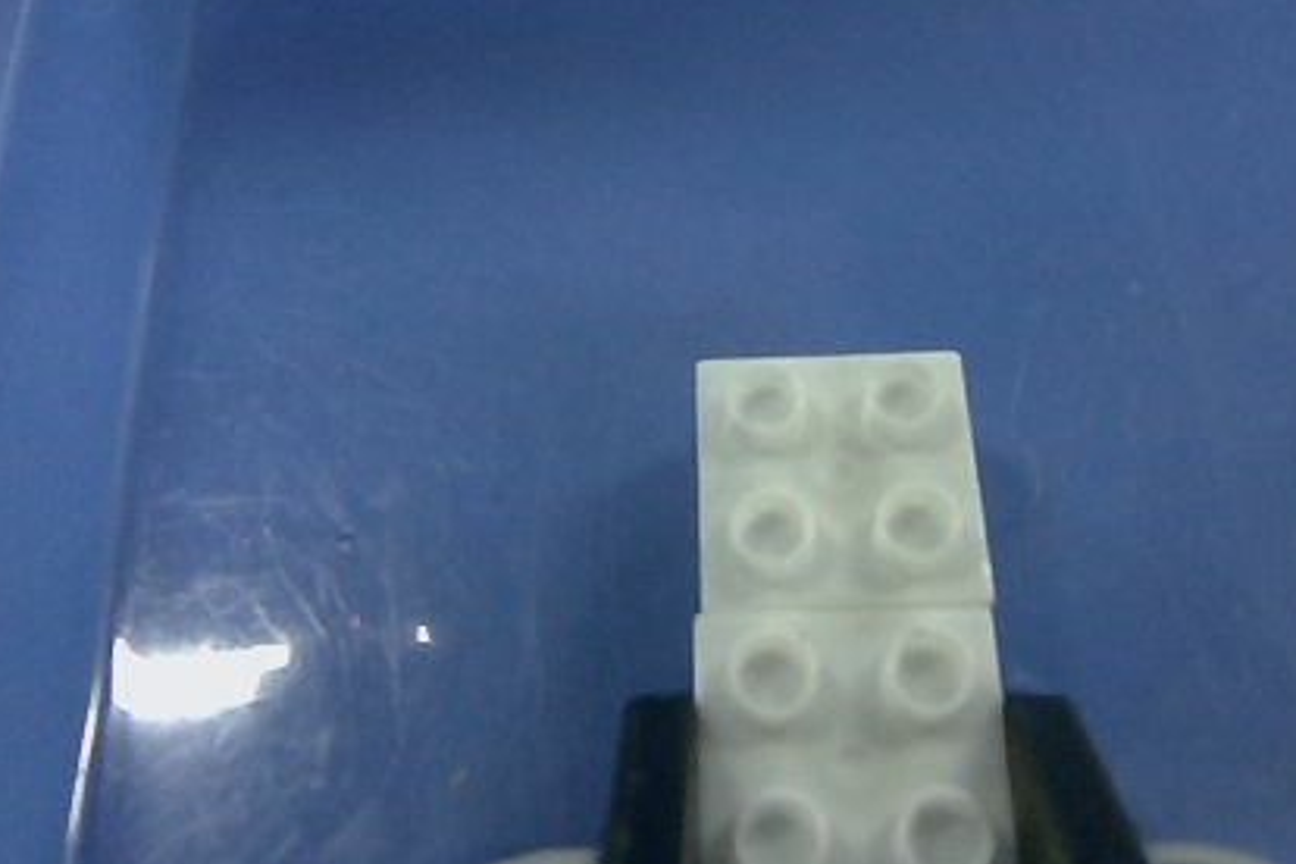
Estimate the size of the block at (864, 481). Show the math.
True span: about 3.2 cm
Edge pixels: (698, 485), (974, 479)
Apparent span = sqrt((974 - 698)^2 + (485 - 479)^2) = 276 px
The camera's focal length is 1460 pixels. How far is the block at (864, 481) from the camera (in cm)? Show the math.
Distance from the camera = focal length * true span / apparent span = 1460 * 3.2 / 276 = 16.9 cm
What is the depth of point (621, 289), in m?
0.207
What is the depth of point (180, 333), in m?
0.204
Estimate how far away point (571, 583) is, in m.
0.182
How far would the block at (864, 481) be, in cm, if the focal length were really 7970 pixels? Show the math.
Distance from the camera = focal length * true span / apparent span = 7970 * 3.2 / 276 = 92.4 cm
